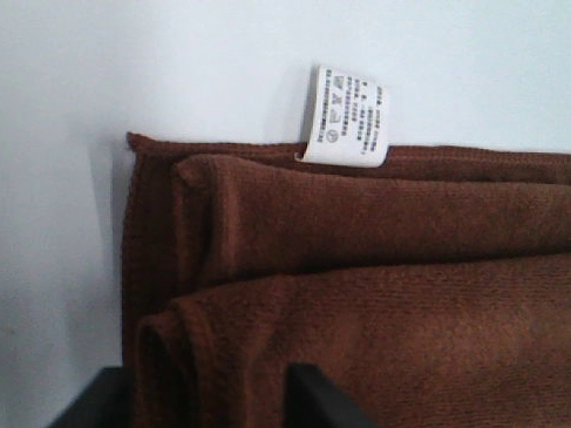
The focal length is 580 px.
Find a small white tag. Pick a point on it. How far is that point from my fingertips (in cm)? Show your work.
Where the fingertips would meet: at (206, 407), depth ≈ 12.1 cm
Small white tag: at (347, 131), depth ≈ 18.0 cm
Ahead = object depth - fingertip depth = 18.0 - 12.1 = 5.9 cm
Right of the fingertips ≈ 4.4 cm
Down from the fingertips ≈ -7.0 cm
Total distance = √(ahead² + right² + down²) = √(5.9² + 4.4² + (-7.0)²) = 10.2 cm
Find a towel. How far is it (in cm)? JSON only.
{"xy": [439, 311], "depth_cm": 15.9}
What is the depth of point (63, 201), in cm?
15.4
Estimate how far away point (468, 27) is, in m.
0.206
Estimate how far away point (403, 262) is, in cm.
18.1
